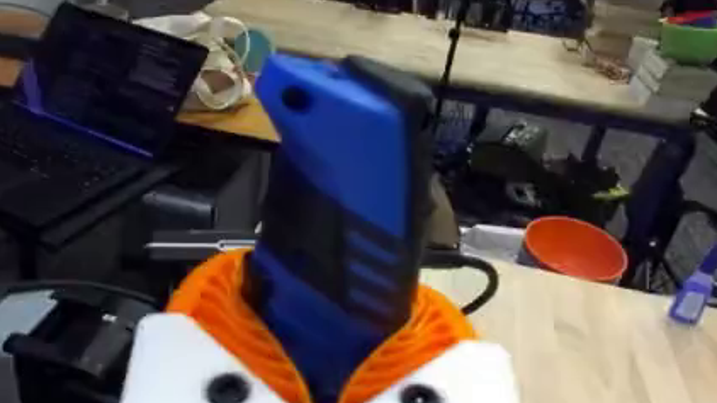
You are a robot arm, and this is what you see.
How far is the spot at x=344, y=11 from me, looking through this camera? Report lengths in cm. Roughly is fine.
262
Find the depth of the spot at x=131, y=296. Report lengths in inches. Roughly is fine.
15
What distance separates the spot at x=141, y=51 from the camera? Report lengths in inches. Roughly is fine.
38
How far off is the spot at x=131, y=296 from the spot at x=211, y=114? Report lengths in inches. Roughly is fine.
40
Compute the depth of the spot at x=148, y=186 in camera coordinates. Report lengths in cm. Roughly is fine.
87
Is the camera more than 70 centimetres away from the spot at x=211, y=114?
Yes
